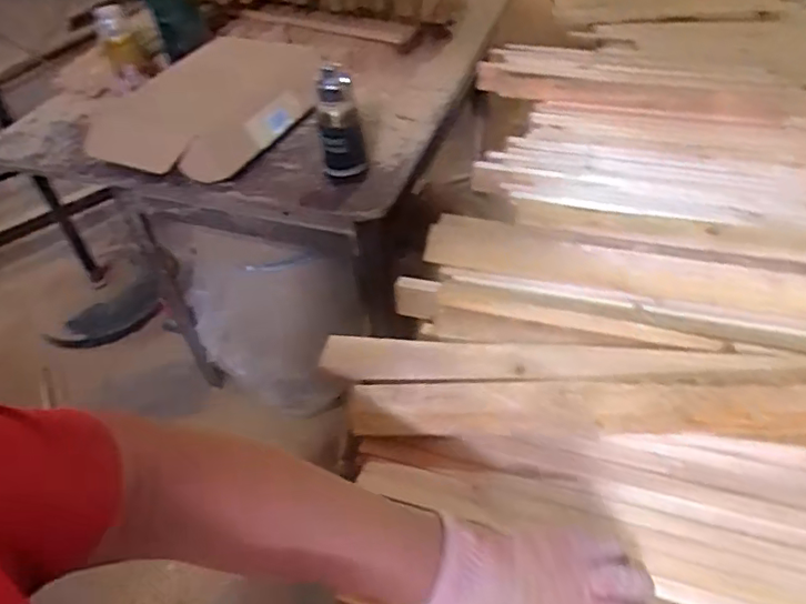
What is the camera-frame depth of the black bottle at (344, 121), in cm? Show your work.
Edge pixels: (328, 63), (348, 179)
Real size parallel to the image plane ≈ 19.1 cm
Size in the image = sqrt((348 - 328)^2 + (179 - 63)^2) = 118 px
Focal length ≈ 620 px
Distance from the camera = focal length * real size / size in the image = 620 * 19.1 / 118 = 100.4 cm
